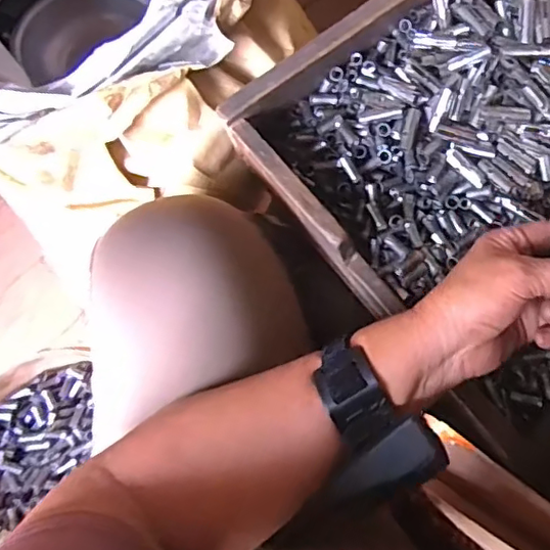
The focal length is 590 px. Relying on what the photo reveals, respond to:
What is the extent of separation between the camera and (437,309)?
1.205 ft

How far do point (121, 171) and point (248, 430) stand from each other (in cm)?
28.4

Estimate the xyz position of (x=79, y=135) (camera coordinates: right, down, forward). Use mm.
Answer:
(-160, -122, 511)

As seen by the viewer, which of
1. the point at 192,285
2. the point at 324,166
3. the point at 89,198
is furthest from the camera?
the point at 89,198

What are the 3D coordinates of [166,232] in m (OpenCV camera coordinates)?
(-0.077, -0.036, 0.452)

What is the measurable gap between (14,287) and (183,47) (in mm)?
549

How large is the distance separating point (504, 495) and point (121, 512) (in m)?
0.607

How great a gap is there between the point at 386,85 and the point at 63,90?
0.266m

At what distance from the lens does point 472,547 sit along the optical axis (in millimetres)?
551

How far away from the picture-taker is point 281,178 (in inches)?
17.91

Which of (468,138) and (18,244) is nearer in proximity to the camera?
(468,138)

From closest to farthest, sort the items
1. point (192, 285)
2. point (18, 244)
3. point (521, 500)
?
1. point (192, 285)
2. point (521, 500)
3. point (18, 244)

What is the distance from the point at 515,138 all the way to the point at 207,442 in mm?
325

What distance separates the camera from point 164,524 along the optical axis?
1.204ft

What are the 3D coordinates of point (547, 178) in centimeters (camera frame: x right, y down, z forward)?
(22.9, -8.2, 45.8)

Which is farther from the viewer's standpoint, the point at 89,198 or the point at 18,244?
the point at 18,244

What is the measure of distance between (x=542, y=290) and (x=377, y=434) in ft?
0.438

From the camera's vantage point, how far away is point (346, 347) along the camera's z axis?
385 mm

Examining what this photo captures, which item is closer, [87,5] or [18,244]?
[87,5]

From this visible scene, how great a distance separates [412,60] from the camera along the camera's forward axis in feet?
1.528

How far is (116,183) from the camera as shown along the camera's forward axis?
555 millimetres

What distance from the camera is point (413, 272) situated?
0.466 m

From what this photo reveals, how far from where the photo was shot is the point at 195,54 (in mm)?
529
